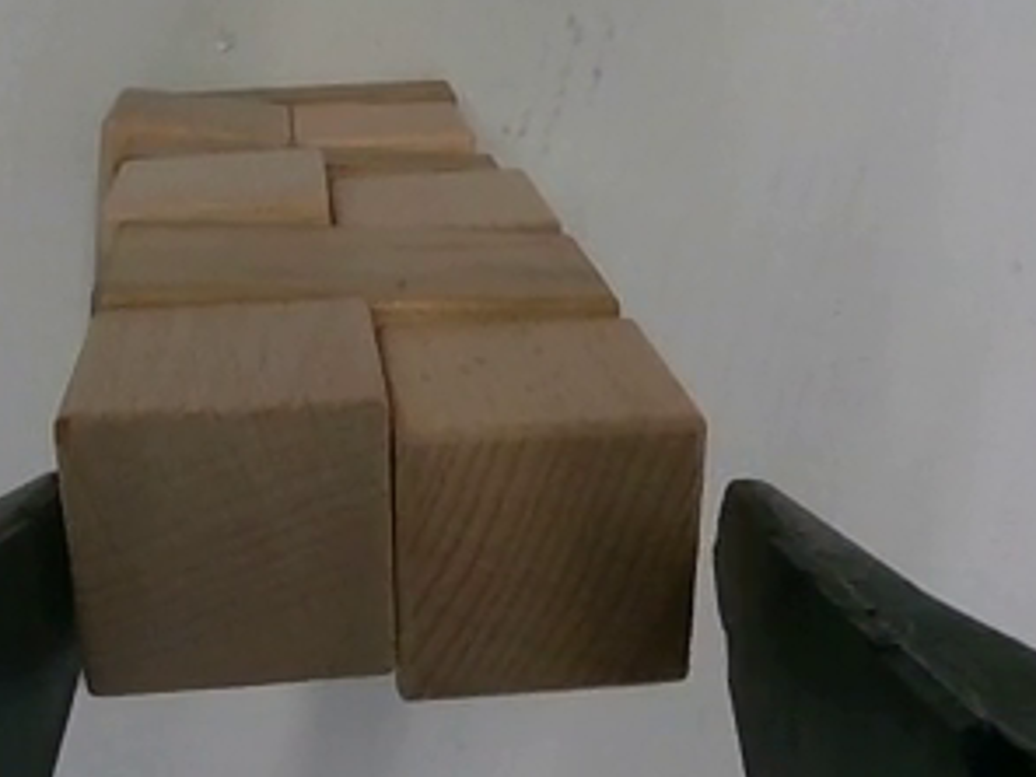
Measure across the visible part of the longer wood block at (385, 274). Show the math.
True span ≈ 5.7 cm
Endpoints: (99, 270), (600, 277)
Span in pixels = √((600 - 99)² + (277 - 270)²) = 501 px
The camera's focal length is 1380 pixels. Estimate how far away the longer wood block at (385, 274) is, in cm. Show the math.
Depth = focal length · true span / span in pixels = 1380 · 5.7 / 501 = 15.7 cm
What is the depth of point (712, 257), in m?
0.283
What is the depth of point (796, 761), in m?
0.115
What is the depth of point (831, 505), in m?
0.307
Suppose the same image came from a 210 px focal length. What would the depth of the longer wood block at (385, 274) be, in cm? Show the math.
Depth = focal length · true span / span in pixels = 210 · 5.7 / 501 = 2.4 cm
